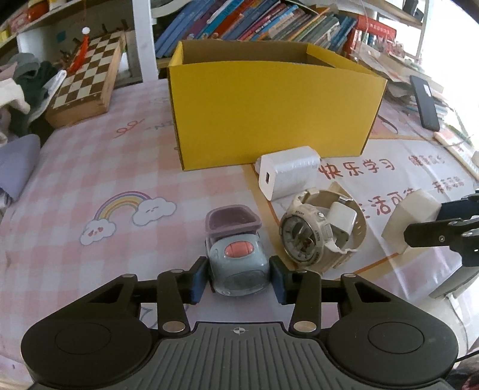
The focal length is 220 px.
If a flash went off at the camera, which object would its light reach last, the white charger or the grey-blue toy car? the white charger
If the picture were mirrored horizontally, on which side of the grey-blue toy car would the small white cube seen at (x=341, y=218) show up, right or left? left
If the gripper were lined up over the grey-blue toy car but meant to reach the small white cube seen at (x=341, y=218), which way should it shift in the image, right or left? right
